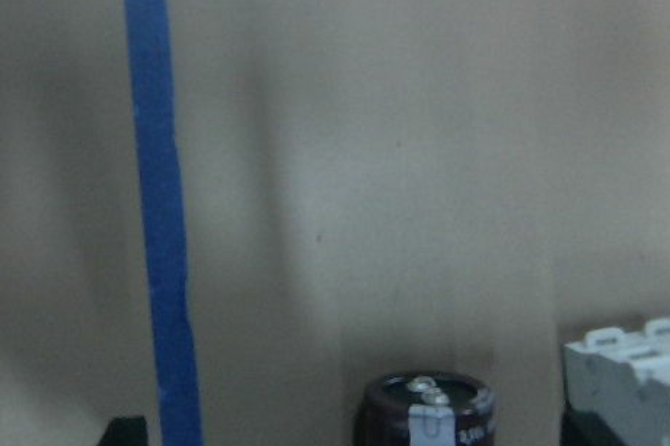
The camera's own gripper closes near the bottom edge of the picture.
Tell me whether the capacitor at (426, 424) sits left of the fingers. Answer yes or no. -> No.
